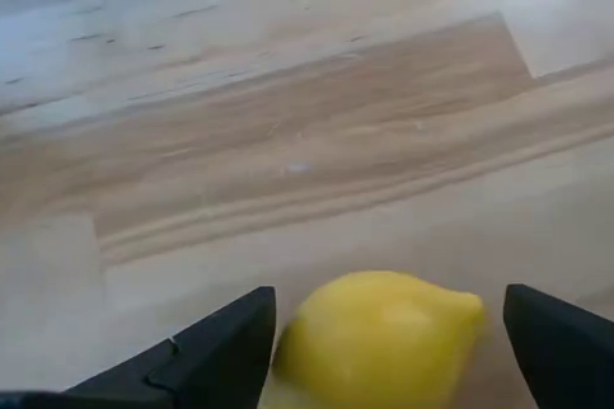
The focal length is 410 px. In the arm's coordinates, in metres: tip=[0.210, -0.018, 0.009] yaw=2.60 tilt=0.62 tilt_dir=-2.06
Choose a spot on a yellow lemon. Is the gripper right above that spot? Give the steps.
Yellow lemon: pixel (376, 353)
Where the gripper would land: (399, 300)
Offset right in the image ≈ -0.007 m
Offset up in the image ≈ -0.014 m
Image right, in the arm's axes = (cos(yaw), sin(yaw)) = (cos(2.60), sin(2.60)) = (-0.857, 0.516)
Image up, in the arm's axes = (-sin(yaw), cos(yaw)) = (-0.516, -0.857)
Move = offset right * image right + offset up * image up = -0.007 * (-0.857, 0.516) + (-0.014) * (-0.516, -0.857) = (0.013, 0.008) m
Goal = tip + move = (0.210, -0.018) + (0.013, 0.008) = (0.223, -0.010) m
Length of the move = sqrt(0.013^2 + 0.008^2) = 0.015 m
Lined up (within 0.02 m)? 0.015 < 0.02, so yes
